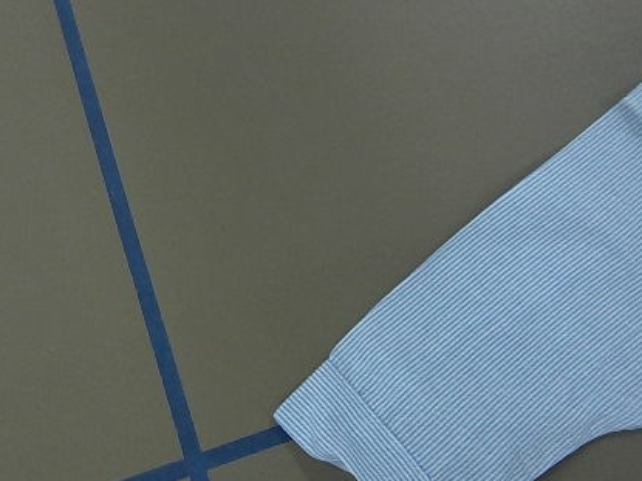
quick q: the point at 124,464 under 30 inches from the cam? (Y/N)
Y
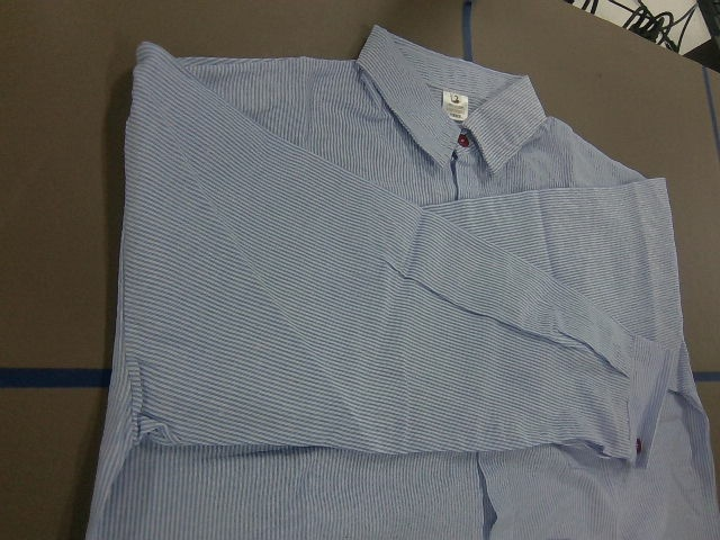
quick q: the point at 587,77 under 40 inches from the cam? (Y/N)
Y
